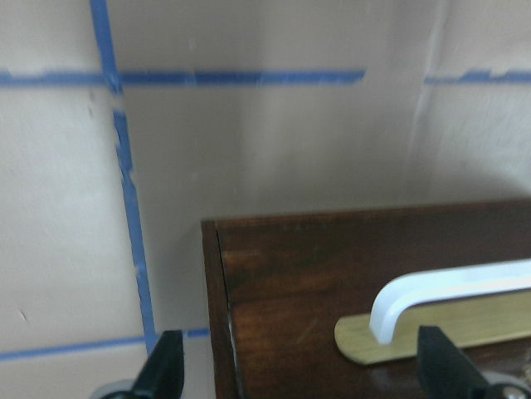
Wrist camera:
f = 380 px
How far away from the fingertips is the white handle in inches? ~4.0 inches
